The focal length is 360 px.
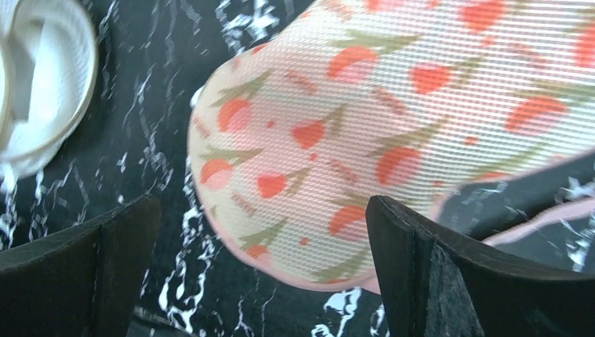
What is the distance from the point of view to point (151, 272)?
317mm

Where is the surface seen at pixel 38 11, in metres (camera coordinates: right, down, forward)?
(-0.225, -0.137, 0.293)

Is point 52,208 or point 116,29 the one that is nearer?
point 116,29

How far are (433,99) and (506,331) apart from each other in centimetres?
15.8

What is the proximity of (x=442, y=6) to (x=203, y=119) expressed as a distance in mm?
166

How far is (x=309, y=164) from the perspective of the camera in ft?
0.771

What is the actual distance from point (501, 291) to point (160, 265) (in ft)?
0.995

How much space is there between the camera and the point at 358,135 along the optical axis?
8.71 inches

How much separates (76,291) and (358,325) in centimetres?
23.8

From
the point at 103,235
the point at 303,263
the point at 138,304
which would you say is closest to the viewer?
the point at 103,235

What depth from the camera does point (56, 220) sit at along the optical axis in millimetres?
337

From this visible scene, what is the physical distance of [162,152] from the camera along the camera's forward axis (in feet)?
0.993

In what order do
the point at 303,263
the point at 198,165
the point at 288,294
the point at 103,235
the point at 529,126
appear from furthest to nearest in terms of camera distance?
the point at 288,294 > the point at 198,165 > the point at 303,263 > the point at 529,126 > the point at 103,235

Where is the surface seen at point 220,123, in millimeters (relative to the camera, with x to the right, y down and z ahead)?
(-54, -31, 244)

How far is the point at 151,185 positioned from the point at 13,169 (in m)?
0.135

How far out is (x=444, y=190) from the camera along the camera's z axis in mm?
215

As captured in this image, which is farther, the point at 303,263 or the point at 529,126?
the point at 303,263

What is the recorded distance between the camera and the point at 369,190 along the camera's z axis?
22.3cm

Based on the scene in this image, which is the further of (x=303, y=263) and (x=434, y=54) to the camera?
(x=303, y=263)

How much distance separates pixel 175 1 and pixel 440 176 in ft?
0.806

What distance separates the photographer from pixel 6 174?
0.311 m

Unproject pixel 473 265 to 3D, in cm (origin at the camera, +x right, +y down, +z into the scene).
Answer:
(3.7, 2.1, 7.7)

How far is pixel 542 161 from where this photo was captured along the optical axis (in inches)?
8.09
